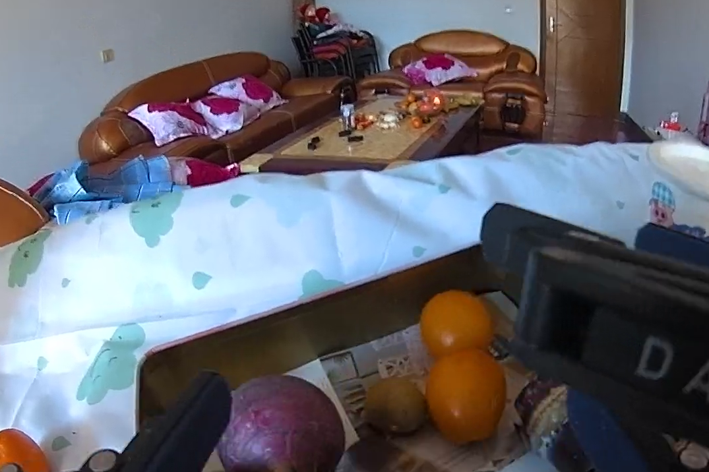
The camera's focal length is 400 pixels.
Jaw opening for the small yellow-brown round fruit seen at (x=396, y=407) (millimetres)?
roughly 26 mm
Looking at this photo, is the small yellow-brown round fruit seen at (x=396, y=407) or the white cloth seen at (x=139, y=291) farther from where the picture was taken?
It would be the white cloth.
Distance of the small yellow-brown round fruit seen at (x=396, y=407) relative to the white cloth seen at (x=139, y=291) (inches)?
Looks like 7.6 in.
